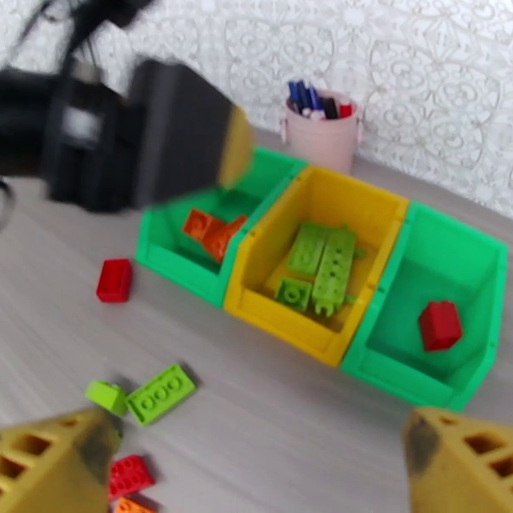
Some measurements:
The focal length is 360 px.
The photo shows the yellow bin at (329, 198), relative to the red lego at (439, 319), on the left.
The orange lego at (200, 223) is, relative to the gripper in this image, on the left.
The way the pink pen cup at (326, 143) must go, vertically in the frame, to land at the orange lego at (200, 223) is down.
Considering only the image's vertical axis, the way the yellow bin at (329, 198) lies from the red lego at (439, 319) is up.
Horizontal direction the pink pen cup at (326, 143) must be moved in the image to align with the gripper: left.
